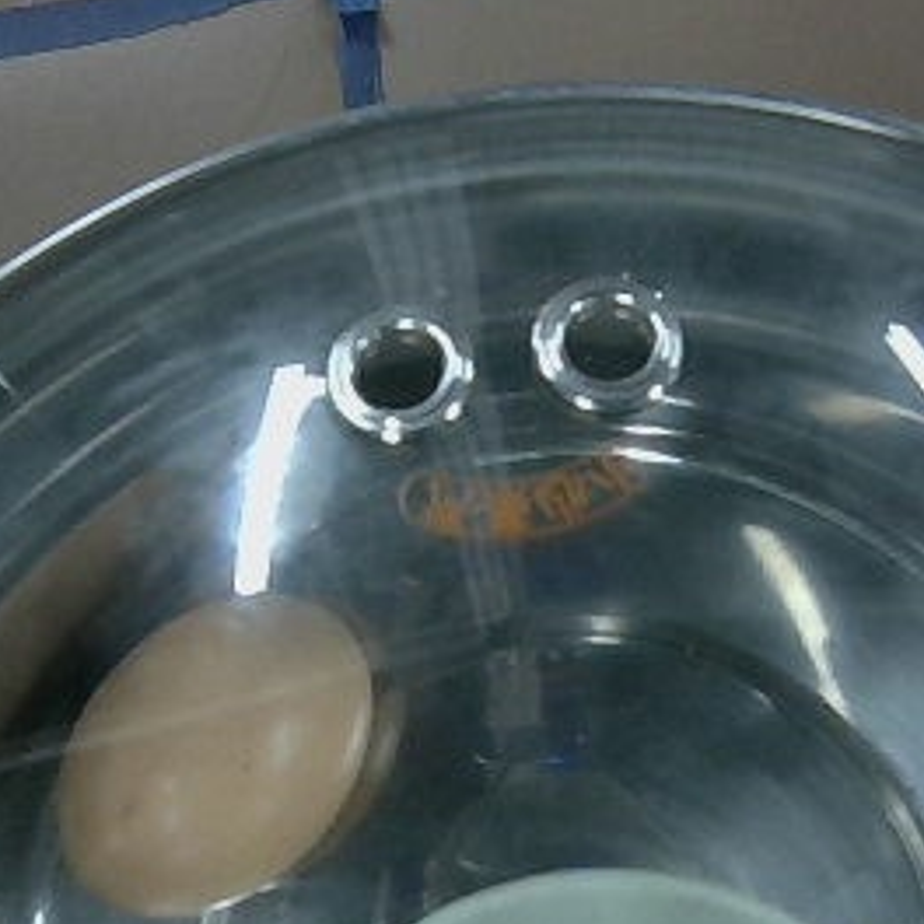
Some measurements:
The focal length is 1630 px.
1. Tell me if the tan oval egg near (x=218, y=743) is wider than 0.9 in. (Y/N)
Y
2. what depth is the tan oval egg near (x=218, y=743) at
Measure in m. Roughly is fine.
about 0.25 m
